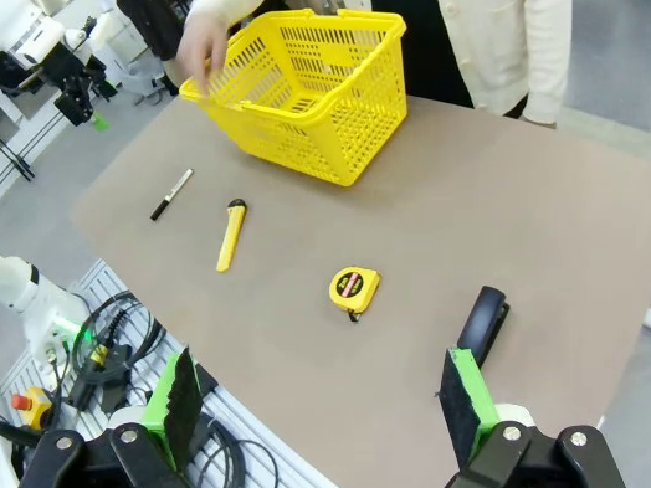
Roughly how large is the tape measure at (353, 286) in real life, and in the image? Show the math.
Real span ≈ 6.1 cm
Edges: (342, 309), (363, 268)
Span in the image = √((363 − 342)² + (309 − 268)²) = 46 px
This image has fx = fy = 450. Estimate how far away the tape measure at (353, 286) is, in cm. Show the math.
Depth = focal length × real span / span in the image = 450 × 6.1 / 46 = 59.7 cm
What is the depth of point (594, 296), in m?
0.45
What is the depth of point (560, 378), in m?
0.42
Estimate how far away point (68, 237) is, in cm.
262.1
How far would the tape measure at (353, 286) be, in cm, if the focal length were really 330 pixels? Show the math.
Depth = focal length × real span / span in the image = 330 × 6.1 / 46 = 43.8 cm
